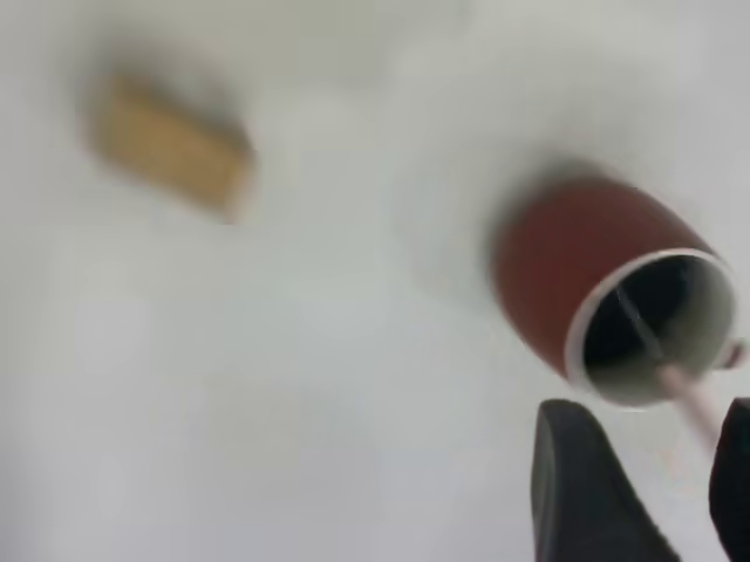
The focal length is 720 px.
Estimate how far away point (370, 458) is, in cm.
44.5
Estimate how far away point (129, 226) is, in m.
0.348
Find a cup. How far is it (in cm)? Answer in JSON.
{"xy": [586, 275], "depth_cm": 31.5}
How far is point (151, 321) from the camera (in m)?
0.372
